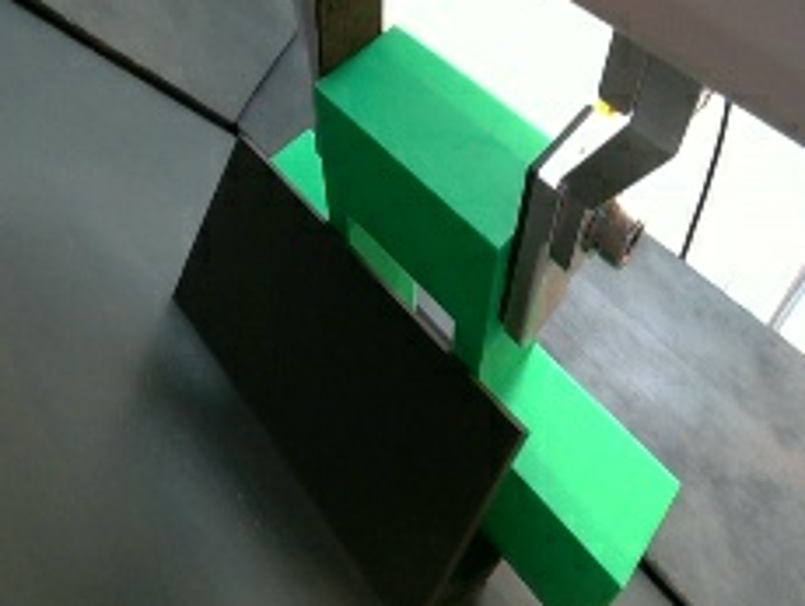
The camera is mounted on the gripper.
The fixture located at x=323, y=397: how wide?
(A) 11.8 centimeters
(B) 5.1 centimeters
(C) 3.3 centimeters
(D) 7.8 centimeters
B
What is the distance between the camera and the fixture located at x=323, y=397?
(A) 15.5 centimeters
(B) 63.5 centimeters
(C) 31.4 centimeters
A
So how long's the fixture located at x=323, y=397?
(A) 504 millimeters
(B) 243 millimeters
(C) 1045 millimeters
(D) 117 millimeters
D
